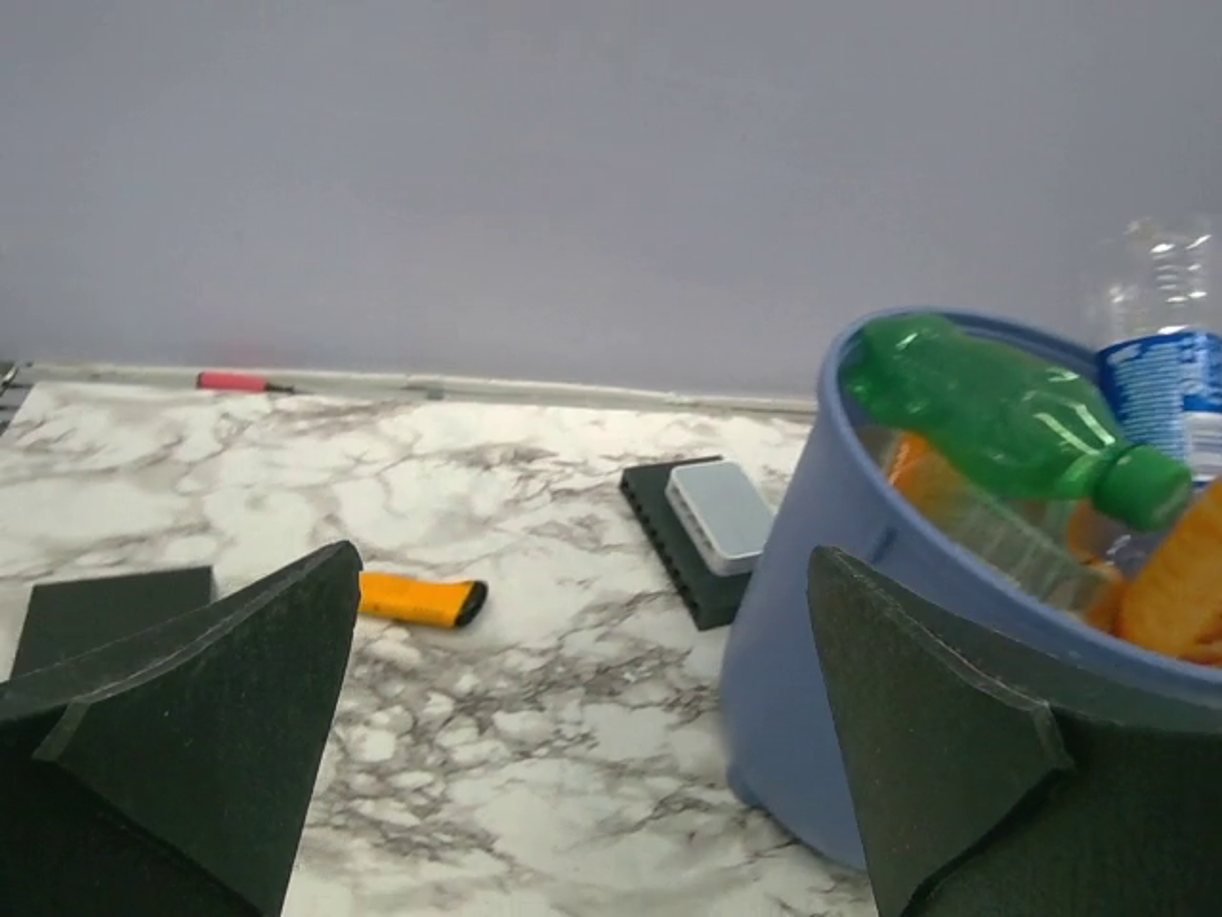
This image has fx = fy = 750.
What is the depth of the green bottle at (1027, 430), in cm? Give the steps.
Real size ~ 15.2 cm
Endpoints: (855, 344), (1183, 508)
Size in pixels = sqrt((1183 - 855)**2 + (508 - 344)**2) = 367 px
Distance = focal length * real size / size in pixels = 750 * 15.2 / 367 = 31.1 cm
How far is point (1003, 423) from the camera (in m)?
0.314
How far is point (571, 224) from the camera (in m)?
0.666
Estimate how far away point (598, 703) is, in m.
0.506
